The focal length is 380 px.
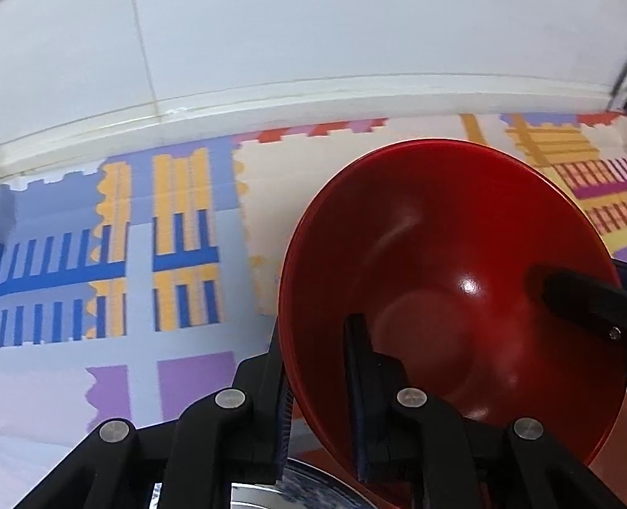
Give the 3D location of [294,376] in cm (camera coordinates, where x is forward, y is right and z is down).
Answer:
(8.8, -0.5, 2.9)

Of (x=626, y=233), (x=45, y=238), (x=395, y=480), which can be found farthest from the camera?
(x=626, y=233)

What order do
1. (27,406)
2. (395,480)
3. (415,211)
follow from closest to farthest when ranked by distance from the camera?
(395,480), (415,211), (27,406)

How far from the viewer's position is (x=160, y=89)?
323mm

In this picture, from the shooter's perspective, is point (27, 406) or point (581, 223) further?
point (27, 406)

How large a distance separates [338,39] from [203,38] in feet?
0.420

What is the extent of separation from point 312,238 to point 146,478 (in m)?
0.080

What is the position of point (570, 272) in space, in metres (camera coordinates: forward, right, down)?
(0.108, 0.086, 0.007)

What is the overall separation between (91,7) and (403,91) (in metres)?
0.327

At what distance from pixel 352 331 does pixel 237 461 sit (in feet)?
0.175

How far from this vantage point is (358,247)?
13.7 cm

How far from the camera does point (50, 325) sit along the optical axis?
0.855 feet

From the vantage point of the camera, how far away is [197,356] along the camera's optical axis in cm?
26.1

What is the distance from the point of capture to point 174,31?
0.276 meters

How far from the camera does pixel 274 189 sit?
1.135 feet

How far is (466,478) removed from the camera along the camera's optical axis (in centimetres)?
5.5

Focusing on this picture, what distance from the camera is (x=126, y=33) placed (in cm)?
26.2

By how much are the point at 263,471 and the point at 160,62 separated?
1.122 ft

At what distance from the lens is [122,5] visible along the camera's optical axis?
23.9cm

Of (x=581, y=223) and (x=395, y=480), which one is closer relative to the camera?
(x=395, y=480)

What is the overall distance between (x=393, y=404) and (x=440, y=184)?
87mm

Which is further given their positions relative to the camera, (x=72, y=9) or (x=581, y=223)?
(x=72, y=9)

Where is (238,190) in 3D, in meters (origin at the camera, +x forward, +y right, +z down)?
(0.344, -0.069, -0.059)
